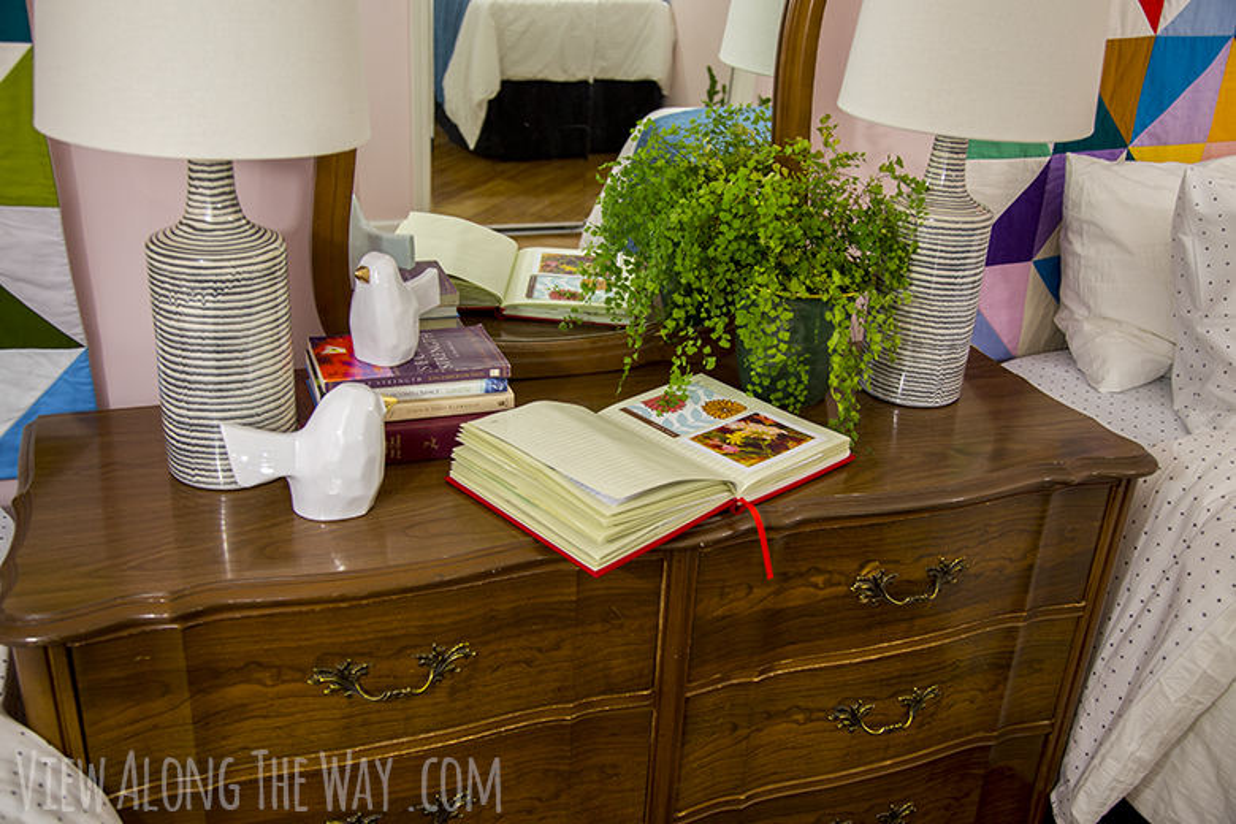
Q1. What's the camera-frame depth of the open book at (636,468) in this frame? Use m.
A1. 1.369 m

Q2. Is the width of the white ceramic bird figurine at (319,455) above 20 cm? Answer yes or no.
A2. no

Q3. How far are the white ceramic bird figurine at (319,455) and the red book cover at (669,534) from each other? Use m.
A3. 0.351 m

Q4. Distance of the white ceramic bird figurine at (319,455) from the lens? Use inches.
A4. 52.4 in

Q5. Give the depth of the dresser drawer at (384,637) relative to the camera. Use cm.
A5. 132.9 cm

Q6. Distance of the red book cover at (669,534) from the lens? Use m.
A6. 1.369 m

